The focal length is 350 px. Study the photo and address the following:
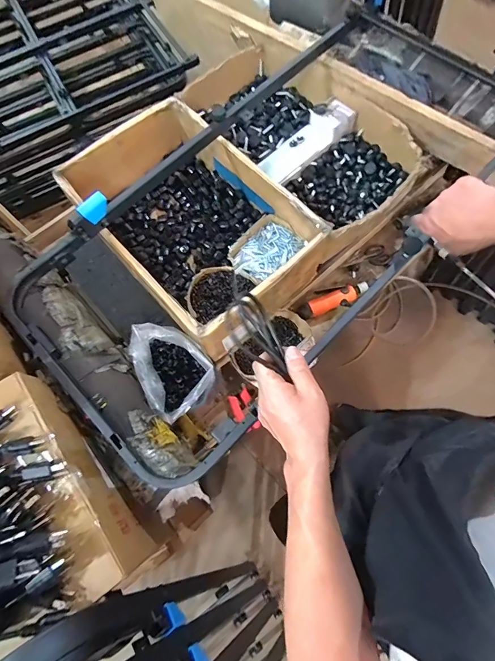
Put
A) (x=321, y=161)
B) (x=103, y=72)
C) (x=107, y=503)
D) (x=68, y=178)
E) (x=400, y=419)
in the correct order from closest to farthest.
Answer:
1. (x=107, y=503)
2. (x=400, y=419)
3. (x=68, y=178)
4. (x=321, y=161)
5. (x=103, y=72)

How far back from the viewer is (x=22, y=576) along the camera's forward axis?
0.40 m

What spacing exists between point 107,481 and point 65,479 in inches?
3.69

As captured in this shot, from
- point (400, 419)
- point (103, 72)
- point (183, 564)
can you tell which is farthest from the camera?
point (103, 72)

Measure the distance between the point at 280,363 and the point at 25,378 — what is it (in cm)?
40.1

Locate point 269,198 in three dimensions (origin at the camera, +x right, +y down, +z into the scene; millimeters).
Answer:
(51, -300, 805)

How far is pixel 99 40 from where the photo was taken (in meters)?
1.66

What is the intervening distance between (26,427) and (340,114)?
94.6 centimetres

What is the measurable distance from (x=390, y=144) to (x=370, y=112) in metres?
0.09

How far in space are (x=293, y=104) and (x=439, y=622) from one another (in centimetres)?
109.7

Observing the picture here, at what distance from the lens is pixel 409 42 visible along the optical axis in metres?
0.82

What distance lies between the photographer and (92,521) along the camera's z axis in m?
0.47

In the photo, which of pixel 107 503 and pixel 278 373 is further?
pixel 107 503

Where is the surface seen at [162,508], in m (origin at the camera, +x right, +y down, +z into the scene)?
(-0.136, 0.287, 0.569)

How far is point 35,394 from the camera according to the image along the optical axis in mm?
548

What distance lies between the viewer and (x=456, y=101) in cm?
82.5

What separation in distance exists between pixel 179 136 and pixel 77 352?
0.65 meters

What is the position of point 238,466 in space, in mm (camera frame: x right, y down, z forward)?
(-34, 519, 1354)

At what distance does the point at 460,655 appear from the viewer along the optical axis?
21.8 centimetres

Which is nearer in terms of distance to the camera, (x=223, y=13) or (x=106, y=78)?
(x=223, y=13)

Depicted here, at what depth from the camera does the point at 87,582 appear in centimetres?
45.0

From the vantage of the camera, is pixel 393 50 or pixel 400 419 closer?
pixel 400 419

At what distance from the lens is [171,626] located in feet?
1.66
